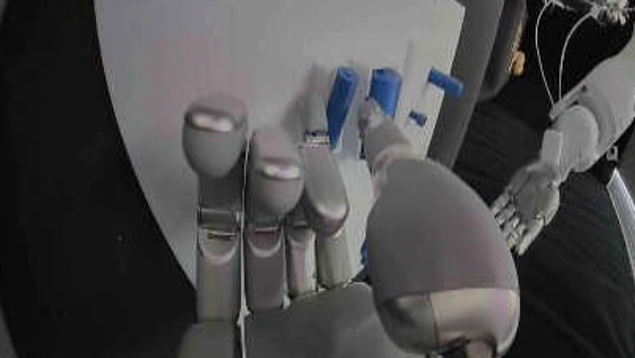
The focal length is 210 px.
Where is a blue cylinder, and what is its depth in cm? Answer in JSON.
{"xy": [344, 98], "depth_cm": 14.3}
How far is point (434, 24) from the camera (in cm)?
22.5
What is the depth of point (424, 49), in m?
0.23
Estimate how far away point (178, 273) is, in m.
0.12
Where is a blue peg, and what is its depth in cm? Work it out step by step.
Position in the image: (385, 90)
Opposite edges: (368, 88), (399, 94)
Size in pixels = √((399 - 368)² + (94 - 88)²) = 32 px
Real size ≈ 2.4 cm
Depth = focal length · real size / size in pixels = 210 · 2.4 / 32 = 15.8 cm
